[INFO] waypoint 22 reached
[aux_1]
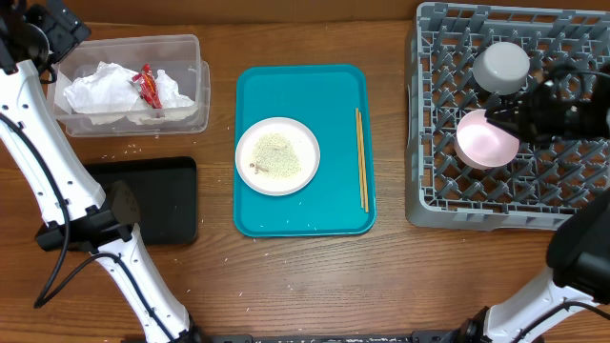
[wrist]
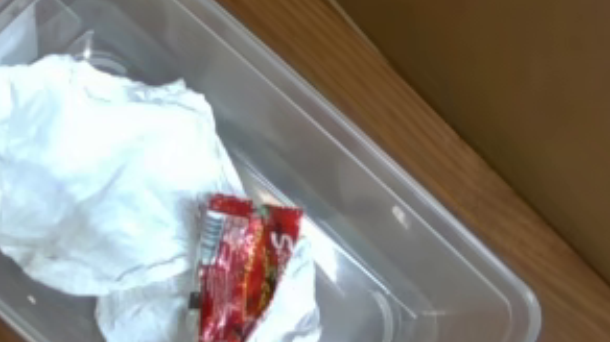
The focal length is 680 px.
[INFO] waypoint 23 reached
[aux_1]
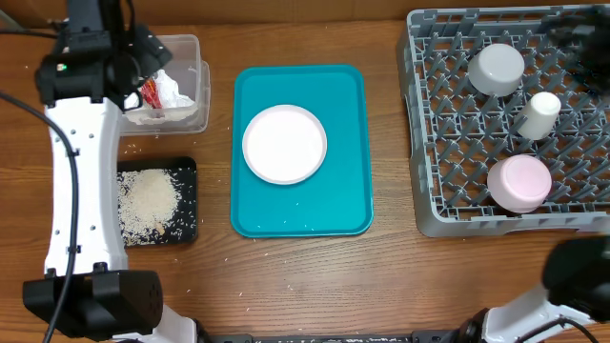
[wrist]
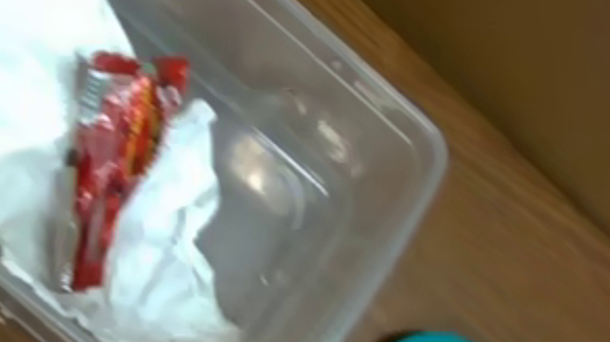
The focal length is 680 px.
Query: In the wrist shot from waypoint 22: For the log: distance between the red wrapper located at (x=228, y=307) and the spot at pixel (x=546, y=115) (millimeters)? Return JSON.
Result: {"answer_mm": 241}
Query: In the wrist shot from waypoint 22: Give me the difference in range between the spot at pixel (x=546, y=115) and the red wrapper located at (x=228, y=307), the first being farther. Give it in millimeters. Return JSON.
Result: {"answer_mm": 90}
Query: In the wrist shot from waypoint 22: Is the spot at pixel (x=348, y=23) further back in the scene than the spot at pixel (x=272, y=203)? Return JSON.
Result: {"answer": true}
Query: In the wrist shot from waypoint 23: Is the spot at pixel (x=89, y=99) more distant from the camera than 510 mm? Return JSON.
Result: {"answer": false}
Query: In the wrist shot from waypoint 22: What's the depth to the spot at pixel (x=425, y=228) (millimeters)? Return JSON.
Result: {"answer_mm": 387}
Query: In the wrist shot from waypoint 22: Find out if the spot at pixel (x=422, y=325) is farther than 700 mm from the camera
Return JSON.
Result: {"answer": false}
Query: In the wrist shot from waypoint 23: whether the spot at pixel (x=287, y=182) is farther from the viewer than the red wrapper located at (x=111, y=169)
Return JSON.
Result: {"answer": true}
